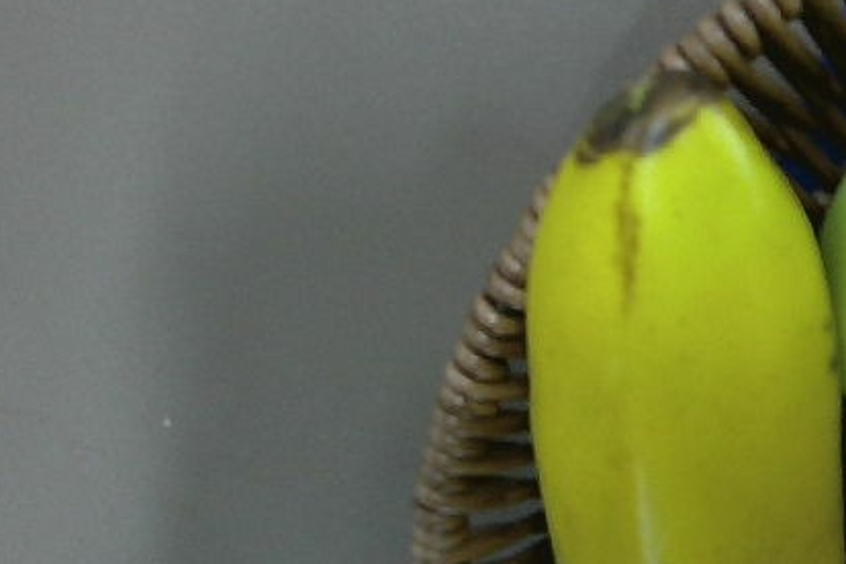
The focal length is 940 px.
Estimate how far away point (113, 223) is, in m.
0.194
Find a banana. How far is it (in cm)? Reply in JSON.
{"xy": [677, 301], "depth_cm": 10.0}
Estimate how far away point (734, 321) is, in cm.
10.1
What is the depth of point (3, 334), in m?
0.205
